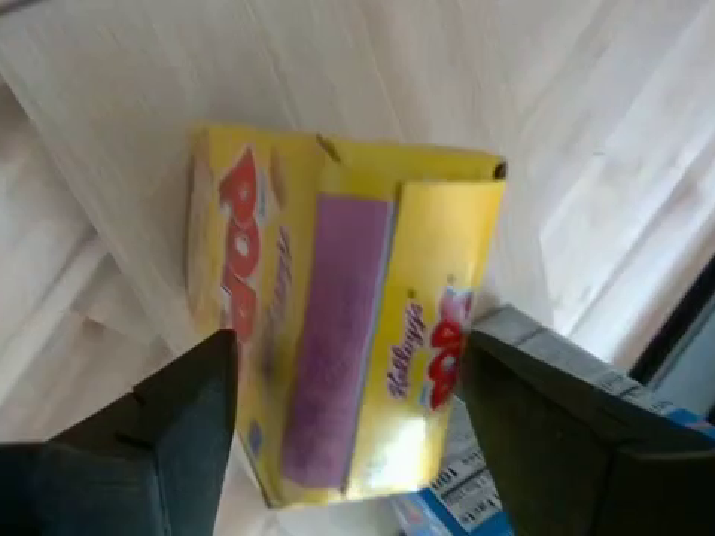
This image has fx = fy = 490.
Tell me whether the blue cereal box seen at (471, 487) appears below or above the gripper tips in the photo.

below

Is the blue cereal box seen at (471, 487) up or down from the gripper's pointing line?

down

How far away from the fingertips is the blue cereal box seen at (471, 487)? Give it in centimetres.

about 9.9 cm

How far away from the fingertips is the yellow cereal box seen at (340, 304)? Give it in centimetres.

about 3.0 cm

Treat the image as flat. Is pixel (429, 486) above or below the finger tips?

below

